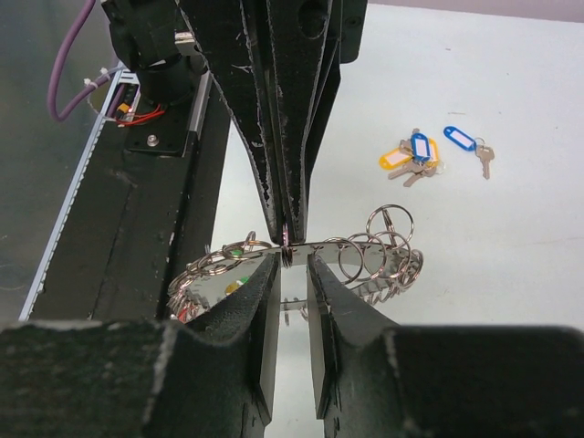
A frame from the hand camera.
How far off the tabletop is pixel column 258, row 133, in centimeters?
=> 27.0
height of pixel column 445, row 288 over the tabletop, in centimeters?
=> 0.0
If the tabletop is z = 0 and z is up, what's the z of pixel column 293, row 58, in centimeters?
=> 29.2
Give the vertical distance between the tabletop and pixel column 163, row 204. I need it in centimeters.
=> 0.0
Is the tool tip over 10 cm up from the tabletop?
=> Yes.
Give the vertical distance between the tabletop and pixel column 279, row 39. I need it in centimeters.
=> 29.6
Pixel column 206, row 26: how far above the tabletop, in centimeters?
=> 29.7
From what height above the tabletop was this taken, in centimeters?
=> 36.1
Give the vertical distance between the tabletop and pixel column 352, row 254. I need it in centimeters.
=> 20.3
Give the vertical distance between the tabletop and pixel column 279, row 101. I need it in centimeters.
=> 28.0
